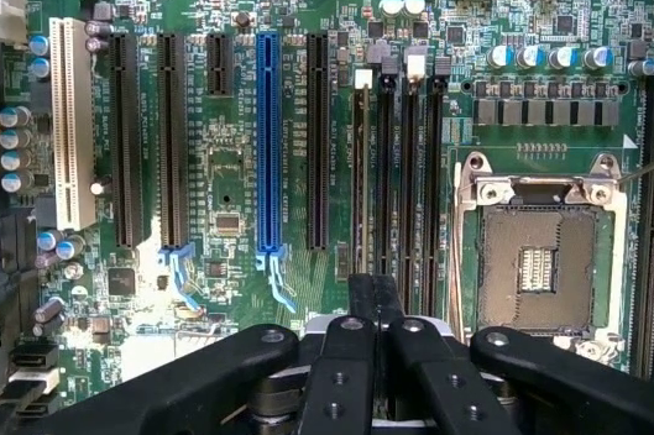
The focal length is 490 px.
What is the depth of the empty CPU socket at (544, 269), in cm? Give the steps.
Physical span ≈ 4.8 cm
Opposite edges: (481, 265), (591, 272)
Apparent span = √((591 − 481)² + (272 − 265)²) = 110 px
Distance from the camera = focal length × physical span ÷ apparent span = 490 × 4.8 ÷ 110 = 21.4 cm
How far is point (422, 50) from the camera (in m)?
0.197
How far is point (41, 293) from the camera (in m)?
0.212
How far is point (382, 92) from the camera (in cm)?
20.1
